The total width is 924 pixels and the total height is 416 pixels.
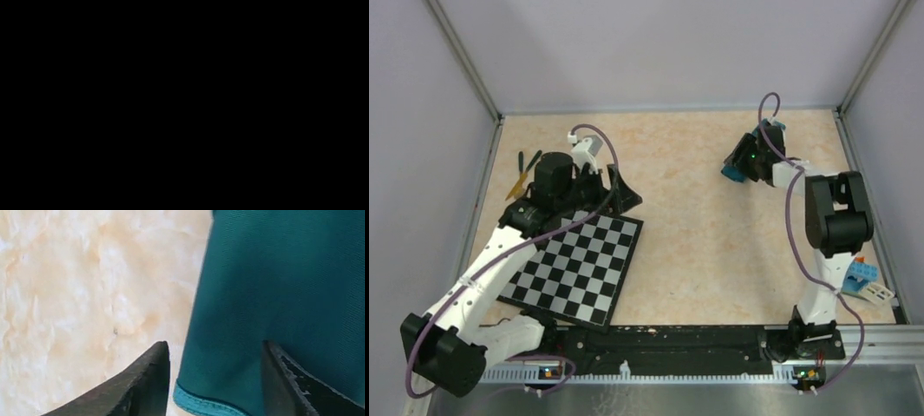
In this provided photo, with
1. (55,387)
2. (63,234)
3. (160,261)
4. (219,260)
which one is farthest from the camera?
(55,387)

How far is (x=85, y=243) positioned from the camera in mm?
231

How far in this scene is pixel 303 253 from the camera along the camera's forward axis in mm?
126

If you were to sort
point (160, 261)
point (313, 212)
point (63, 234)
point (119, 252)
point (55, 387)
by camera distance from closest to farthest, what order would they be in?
1. point (313, 212)
2. point (160, 261)
3. point (119, 252)
4. point (63, 234)
5. point (55, 387)

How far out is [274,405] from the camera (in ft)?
0.341

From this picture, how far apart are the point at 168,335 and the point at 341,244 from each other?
102mm

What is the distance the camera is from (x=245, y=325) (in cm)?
14.5

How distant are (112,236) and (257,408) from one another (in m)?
0.122

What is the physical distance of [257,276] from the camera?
13.7 centimetres

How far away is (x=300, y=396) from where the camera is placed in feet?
0.290

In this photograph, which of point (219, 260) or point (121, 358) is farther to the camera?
point (121, 358)

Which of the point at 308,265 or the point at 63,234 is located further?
the point at 63,234

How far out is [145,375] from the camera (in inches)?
4.21

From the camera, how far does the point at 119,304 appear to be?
0.218 meters

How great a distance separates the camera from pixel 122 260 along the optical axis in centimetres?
20.9

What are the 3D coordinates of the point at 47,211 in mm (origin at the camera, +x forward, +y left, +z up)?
(254, 87, 67)

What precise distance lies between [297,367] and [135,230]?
12.0 centimetres

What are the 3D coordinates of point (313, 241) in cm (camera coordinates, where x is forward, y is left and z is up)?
(12.3, -4.4, 2.4)

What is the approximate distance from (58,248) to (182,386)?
0.138 metres

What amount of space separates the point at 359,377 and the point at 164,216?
11.4cm

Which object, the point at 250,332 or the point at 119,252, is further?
the point at 119,252

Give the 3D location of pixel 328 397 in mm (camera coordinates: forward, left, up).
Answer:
(89, -36, -20)

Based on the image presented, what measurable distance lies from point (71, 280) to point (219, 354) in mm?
132
